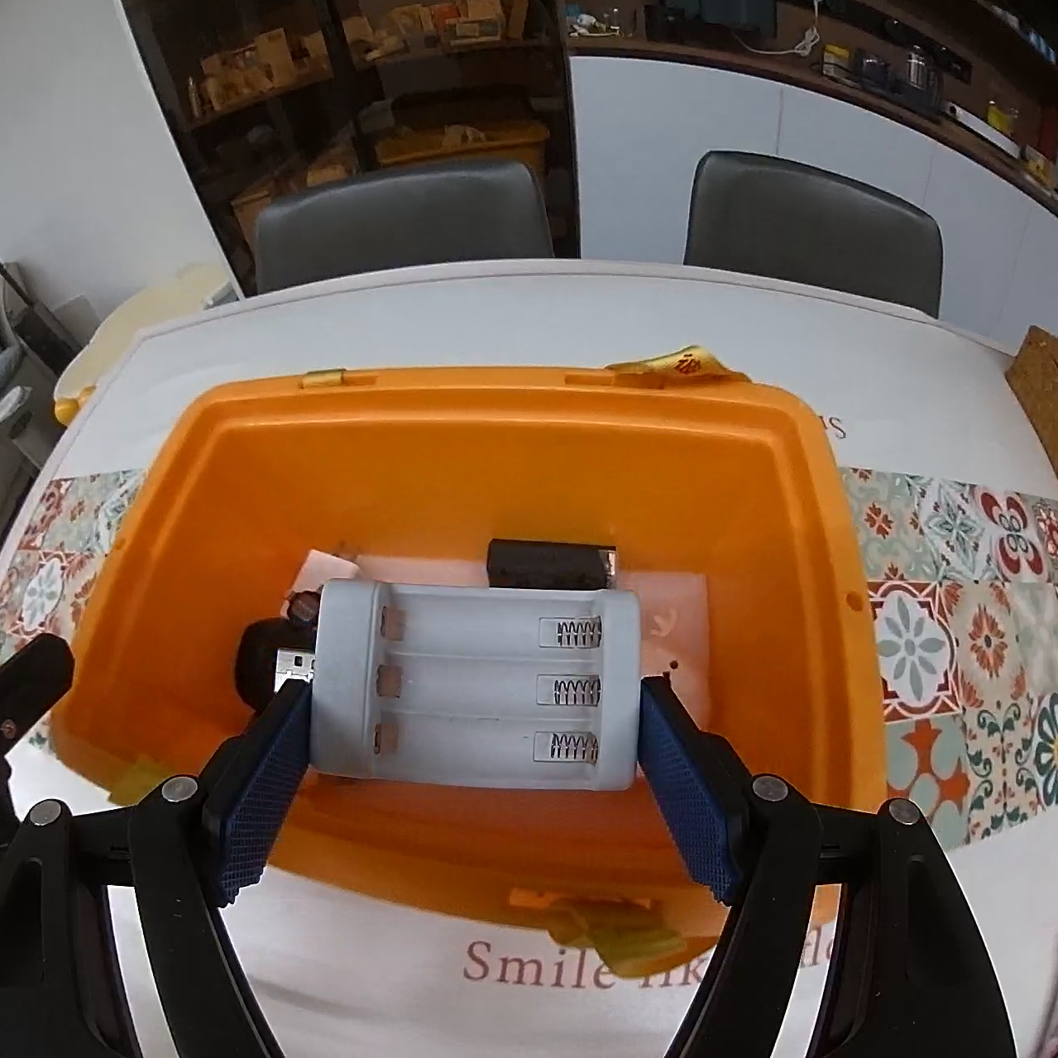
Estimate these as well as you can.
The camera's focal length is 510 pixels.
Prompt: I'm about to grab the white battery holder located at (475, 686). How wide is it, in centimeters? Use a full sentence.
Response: The real width of the white battery holder located at (475, 686) is roughly 4.6 cm.

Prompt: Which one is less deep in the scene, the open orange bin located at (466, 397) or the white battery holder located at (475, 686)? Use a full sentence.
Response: From the camera's viewpoint, the closer of the open orange bin located at (466, 397) and the white battery holder located at (475, 686) is the white battery holder.

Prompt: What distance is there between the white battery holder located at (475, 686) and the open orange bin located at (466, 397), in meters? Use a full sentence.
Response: In the real scene, the white battery holder located at (475, 686) and the open orange bin located at (466, 397) are separated by 0.131 m, point to point.

